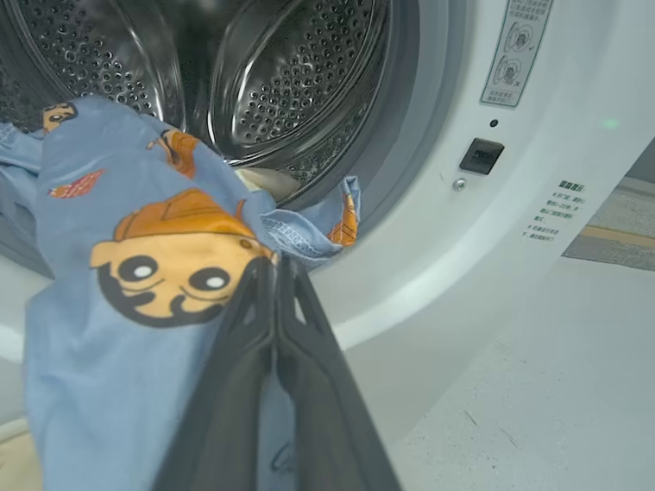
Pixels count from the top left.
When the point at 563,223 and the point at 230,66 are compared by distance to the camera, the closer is the point at 563,223.
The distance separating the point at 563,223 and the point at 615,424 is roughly 78.5 centimetres.
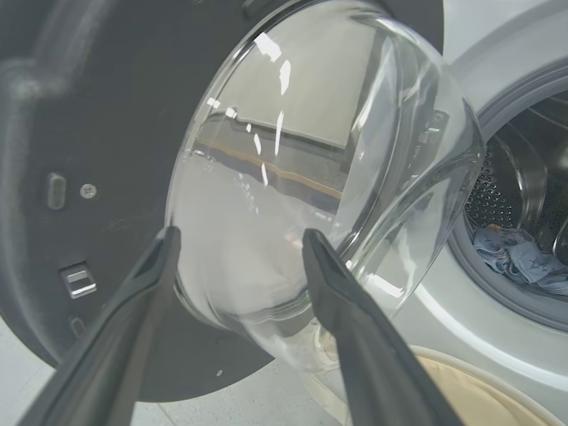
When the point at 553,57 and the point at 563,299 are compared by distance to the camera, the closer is the point at 553,57.
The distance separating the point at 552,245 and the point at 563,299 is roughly 9.0 centimetres.
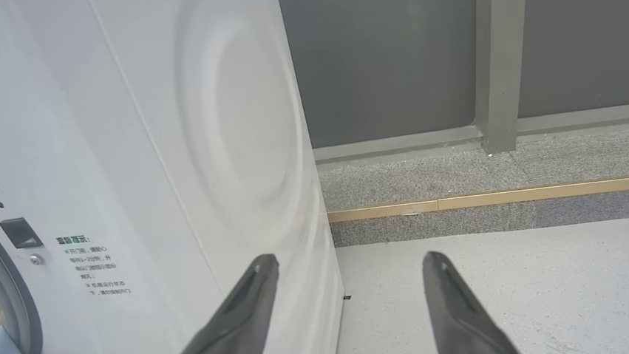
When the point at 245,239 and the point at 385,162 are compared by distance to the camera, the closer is the point at 245,239.
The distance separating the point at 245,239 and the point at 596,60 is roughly 124.0 centimetres.
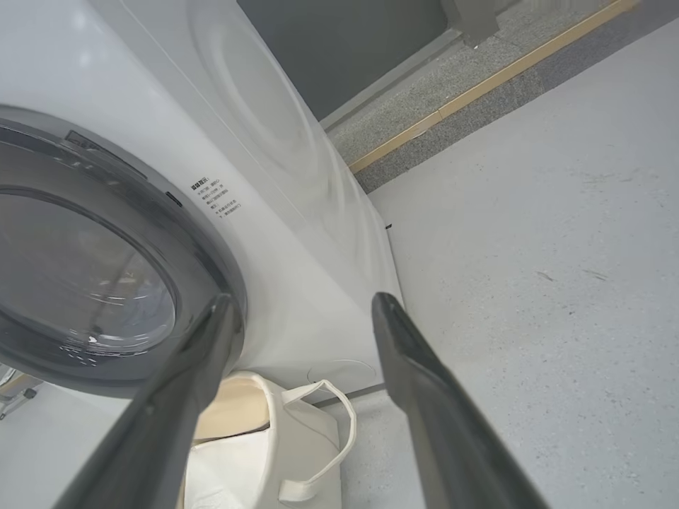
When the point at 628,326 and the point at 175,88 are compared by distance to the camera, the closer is the point at 175,88.
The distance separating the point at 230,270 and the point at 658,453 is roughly 54.0 centimetres.
